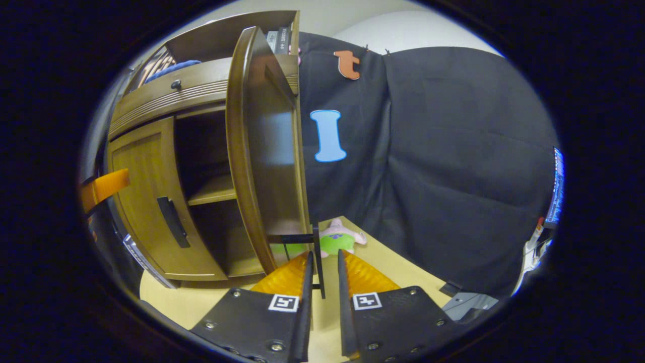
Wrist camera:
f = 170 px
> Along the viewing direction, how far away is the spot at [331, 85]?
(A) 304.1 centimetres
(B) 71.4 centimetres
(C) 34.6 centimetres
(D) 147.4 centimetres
(B) 71.4 centimetres
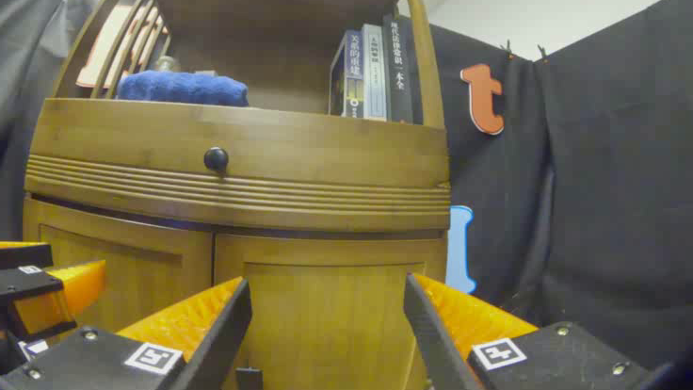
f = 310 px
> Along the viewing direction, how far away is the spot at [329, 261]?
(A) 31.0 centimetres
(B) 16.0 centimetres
(A) 31.0 centimetres
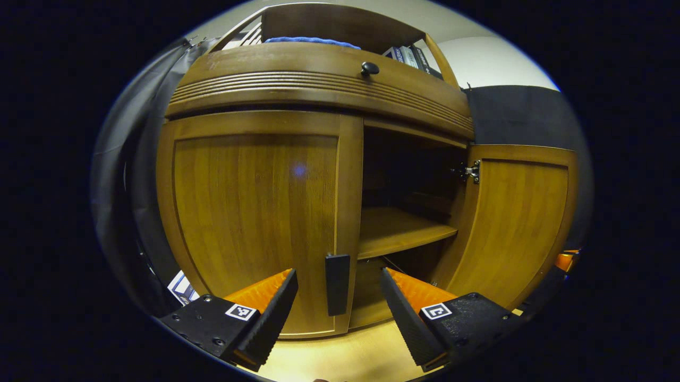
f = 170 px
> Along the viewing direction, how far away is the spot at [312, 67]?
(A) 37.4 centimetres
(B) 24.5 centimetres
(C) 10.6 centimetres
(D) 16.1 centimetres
(D) 16.1 centimetres
